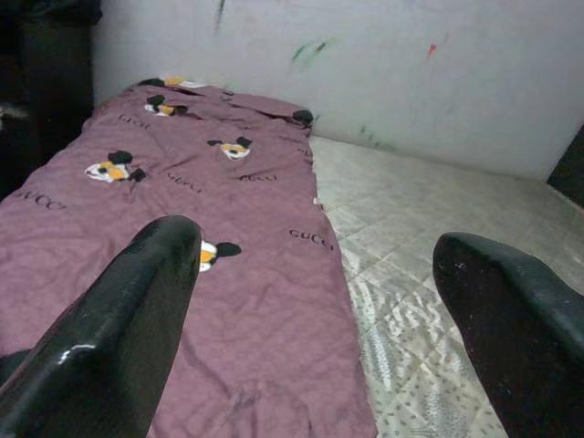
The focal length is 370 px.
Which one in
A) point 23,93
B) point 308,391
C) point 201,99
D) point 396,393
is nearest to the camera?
point 308,391

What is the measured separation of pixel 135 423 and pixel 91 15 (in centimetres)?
118.0

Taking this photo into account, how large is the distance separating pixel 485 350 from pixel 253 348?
1.561 ft

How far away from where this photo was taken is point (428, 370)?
584 millimetres

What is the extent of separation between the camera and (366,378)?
0.545 m

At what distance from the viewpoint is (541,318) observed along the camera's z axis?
2.45 inches

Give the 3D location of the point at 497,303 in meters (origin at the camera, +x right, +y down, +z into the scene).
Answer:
(0.041, 0.017, 0.074)

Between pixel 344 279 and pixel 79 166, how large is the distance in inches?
24.39

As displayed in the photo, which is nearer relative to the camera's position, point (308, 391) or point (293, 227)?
point (308, 391)

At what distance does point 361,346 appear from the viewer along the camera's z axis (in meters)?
0.592

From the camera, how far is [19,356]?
17.19 inches

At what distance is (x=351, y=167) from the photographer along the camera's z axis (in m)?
1.232

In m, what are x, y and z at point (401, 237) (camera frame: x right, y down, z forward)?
(0.263, 0.048, 0.913)

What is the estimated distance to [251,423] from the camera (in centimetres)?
37.4

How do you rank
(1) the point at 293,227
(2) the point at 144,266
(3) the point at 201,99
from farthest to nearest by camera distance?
(3) the point at 201,99 → (1) the point at 293,227 → (2) the point at 144,266

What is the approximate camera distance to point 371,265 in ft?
2.575

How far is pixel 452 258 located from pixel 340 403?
1.414 ft

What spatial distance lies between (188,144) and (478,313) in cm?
99.6

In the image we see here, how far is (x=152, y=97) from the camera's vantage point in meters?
1.162

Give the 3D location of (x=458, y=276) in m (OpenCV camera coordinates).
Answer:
(0.040, 0.014, 0.090)

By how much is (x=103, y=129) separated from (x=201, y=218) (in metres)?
0.440

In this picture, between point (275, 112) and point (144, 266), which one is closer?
point (144, 266)
